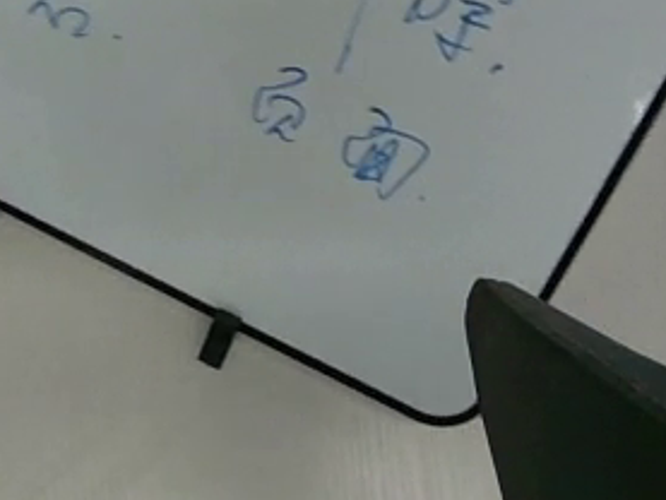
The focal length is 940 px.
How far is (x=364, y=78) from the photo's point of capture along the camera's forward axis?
0.41 metres

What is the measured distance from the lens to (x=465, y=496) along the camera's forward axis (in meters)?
0.48

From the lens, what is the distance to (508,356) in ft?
0.45

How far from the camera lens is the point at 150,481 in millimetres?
470

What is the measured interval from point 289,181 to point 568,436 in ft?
1.05

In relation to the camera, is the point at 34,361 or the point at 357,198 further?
the point at 34,361

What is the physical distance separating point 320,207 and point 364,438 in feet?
0.41

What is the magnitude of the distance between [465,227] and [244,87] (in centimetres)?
11.5

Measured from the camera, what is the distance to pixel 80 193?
1.489 ft

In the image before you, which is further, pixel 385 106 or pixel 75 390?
pixel 75 390

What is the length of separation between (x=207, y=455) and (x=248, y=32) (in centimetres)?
21.2

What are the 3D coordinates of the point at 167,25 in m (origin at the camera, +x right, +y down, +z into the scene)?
(-0.075, -0.102, 0.414)

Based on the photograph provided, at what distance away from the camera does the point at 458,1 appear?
1.270 feet

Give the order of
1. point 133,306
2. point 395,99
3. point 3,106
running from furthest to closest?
point 133,306 → point 3,106 → point 395,99

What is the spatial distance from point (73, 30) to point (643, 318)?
0.32 m

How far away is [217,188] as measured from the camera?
0.44 m

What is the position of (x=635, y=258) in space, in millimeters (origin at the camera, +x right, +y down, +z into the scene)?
(155, 3, 513)

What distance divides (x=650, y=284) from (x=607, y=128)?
5.68 inches

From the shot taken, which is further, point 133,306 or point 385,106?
point 133,306

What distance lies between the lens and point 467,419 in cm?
45.1

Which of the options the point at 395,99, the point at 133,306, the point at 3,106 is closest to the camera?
the point at 395,99

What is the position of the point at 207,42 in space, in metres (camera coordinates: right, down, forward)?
(-0.056, -0.093, 0.413)

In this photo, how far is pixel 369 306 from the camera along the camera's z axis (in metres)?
0.44
